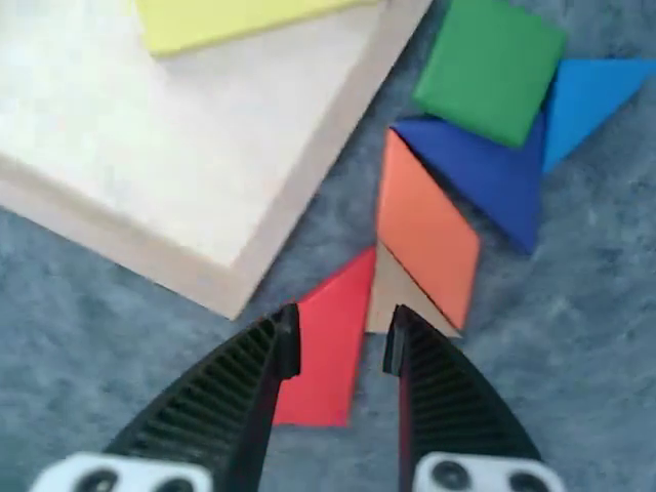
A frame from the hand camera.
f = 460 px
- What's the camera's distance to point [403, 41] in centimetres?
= 13.7
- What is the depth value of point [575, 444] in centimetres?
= 19.6
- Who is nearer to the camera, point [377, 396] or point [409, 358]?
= point [409, 358]
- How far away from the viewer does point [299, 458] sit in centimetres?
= 19.0
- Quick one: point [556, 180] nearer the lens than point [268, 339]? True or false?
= False.
